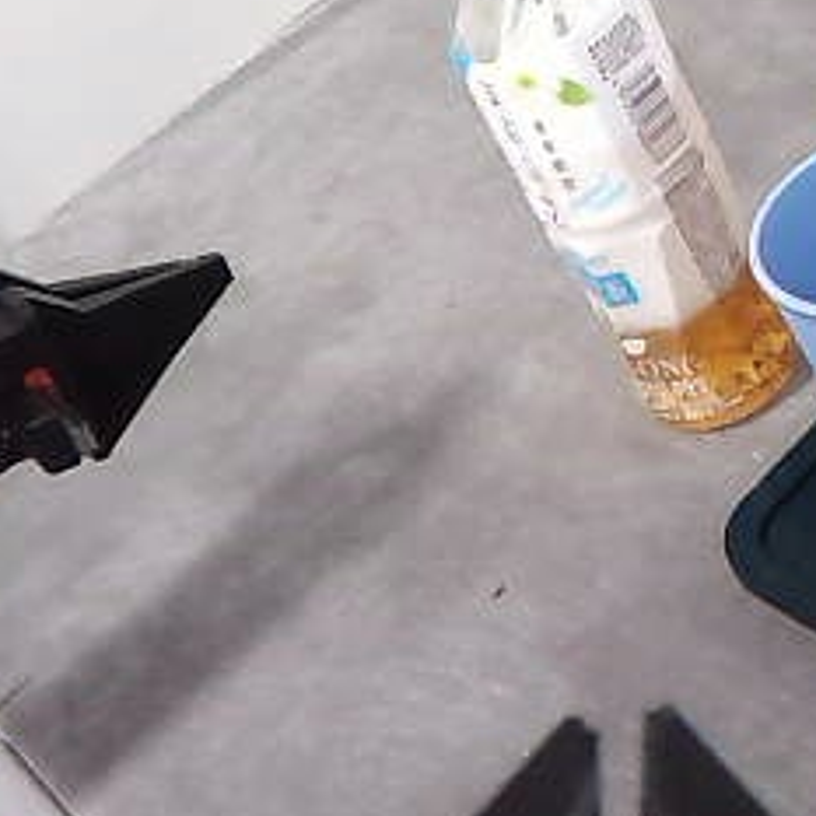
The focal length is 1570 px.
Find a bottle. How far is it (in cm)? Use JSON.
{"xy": [565, 61], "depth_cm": 47.5}
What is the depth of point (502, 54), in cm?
48.1
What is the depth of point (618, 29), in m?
0.477
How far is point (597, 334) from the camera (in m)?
0.633
